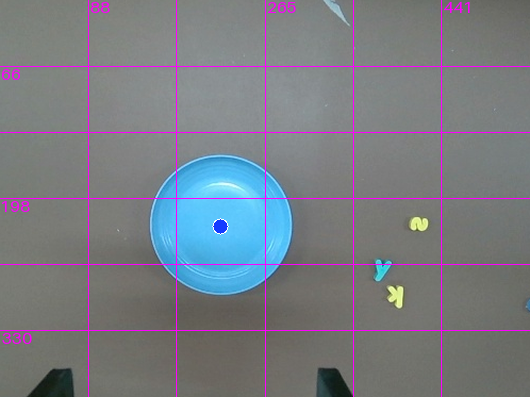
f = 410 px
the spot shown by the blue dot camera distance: 59.6 cm
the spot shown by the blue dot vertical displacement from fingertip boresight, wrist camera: Up by 1.8 cm
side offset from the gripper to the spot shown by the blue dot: Right by 0.7 cm
